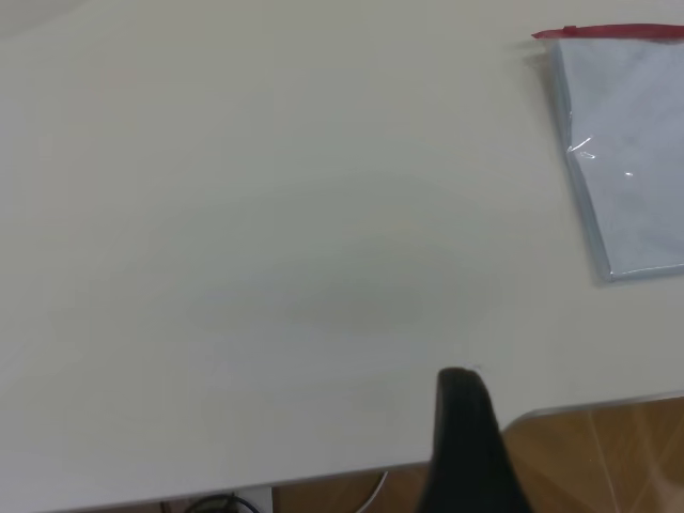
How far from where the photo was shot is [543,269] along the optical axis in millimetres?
505

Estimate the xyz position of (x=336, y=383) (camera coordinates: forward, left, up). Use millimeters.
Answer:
(471, 10, -86)

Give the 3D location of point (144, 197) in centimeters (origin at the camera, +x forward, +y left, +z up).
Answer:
(54.2, 16.8, 5.5)

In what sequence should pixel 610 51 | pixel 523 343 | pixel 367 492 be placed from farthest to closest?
1. pixel 367 492
2. pixel 610 51
3. pixel 523 343

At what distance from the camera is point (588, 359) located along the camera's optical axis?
0.473 metres

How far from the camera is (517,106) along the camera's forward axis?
57.0 cm

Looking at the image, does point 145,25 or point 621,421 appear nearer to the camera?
point 145,25

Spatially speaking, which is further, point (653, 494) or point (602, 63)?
point (653, 494)

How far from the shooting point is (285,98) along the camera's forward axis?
581 mm

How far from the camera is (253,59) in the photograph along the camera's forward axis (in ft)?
1.973

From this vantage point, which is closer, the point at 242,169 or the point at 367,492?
the point at 242,169

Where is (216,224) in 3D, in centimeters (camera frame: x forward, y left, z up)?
(52.9, 10.7, 3.2)

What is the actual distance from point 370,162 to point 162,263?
18.8cm

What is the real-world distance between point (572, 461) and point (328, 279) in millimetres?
941

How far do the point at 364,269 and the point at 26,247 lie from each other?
270 mm

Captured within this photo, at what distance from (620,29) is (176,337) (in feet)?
1.512

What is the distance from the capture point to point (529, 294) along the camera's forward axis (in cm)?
49.6

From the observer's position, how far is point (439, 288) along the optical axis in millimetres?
501

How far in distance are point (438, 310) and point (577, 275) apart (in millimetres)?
110

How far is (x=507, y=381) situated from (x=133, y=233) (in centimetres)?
31.1

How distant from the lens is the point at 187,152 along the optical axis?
0.559 meters

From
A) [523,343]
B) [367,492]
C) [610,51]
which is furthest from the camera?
[367,492]

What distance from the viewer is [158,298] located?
0.503m
